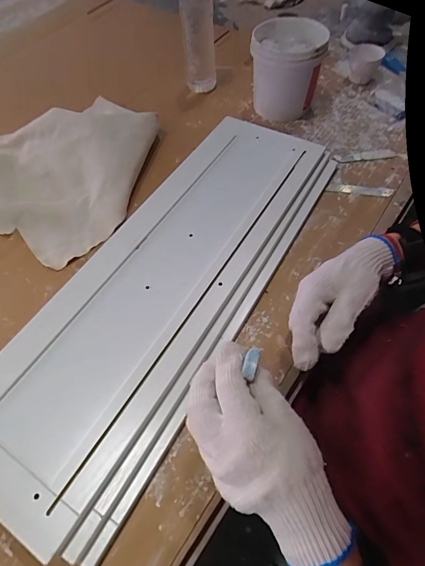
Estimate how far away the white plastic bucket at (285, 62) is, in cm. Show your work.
Edges: (288, 16), (288, 121)
Physical size ~ 18.8 cm
Size in pixels = 121 - 16 = 105 px
Focal length ~ 350 px
Depth = focal length * physical size / size in pixels = 350 * 18.8 / 105 = 62.7 cm
